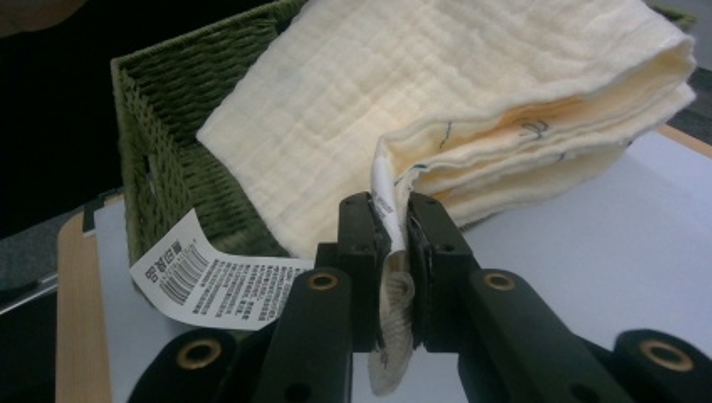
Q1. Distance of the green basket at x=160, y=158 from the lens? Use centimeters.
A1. That's 31.2 centimeters.

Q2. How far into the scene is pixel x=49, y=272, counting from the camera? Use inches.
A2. Pixel x=49, y=272 sits about 45.1 inches away.

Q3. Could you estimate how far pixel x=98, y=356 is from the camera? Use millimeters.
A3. The depth is 272 millimeters.

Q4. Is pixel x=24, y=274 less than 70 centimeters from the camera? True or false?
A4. false

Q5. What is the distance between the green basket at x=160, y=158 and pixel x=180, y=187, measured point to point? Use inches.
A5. 1.3 inches

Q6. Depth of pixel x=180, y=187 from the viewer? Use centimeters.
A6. Around 33.4 centimeters.

